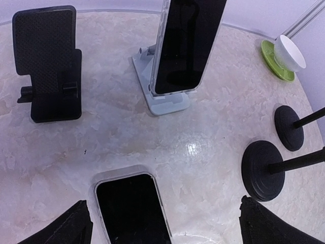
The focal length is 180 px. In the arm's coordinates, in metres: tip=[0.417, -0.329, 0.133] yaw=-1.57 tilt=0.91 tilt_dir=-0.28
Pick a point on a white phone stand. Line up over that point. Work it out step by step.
White phone stand: at (164, 104)
Going straight down, the gripper lands at: (131, 202)
Error right in the image ≈ 0.043 m
Error up in the image ≈ 0.134 m
Image right, in the arm's axes = (cos(yaw), sin(yaw)) = (cos(-1.57), sin(-1.57)) = (0.001, -1.000)
Image up, in the arm's axes = (-sin(yaw), cos(yaw)) = (1.000, 0.001)
Move = error right × image right + error up × image up = 0.043 × (0.001, -1.000) + 0.134 × (1.000, 0.001) = (0.134, -0.043) m
Target = tip + move = (0.417, -0.329) + (0.134, -0.043) = (0.551, -0.372) m
Length of the move = √(0.134² + (-0.043)²) = 0.141 m
Lined up already (within 0.02 m)? 0.141 ≥ 0.02, so no
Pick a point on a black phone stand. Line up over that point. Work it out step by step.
Black phone stand: at (48, 66)
Going straight down, the gripper lands at: (131, 202)
Error right in the image ≈ -0.106 m
Error up in the image ≈ 0.123 m
Image right, in the arm's axes = (cos(yaw), sin(yaw)) = (cos(-1.57), sin(-1.57)) = (0.001, -1.000)
Image up, in the arm's axes = (-sin(yaw), cos(yaw)) = (1.000, 0.001)
Move = error right × image right + error up × image up = -0.106 × (0.001, -1.000) + 0.123 × (1.000, 0.001) = (0.123, 0.106) m
Target = tip + move = (0.417, -0.329) + (0.123, 0.106) = (0.540, -0.223) m
Length of the move = √(0.123² + 0.106²) = 0.162 m
Lined up already (within 0.02 m)? 0.162 ≥ 0.02, so no
